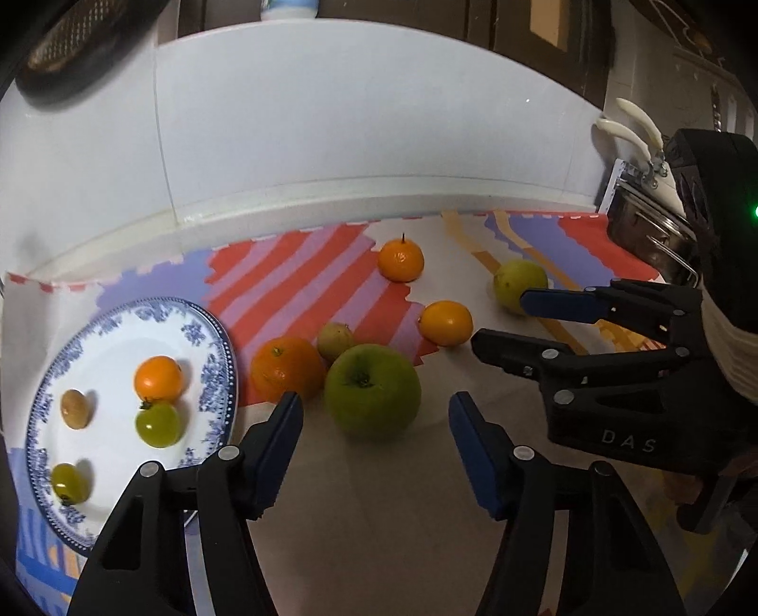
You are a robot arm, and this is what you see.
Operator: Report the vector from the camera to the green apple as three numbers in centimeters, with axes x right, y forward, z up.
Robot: (-0.1, 12.9, -3.1)
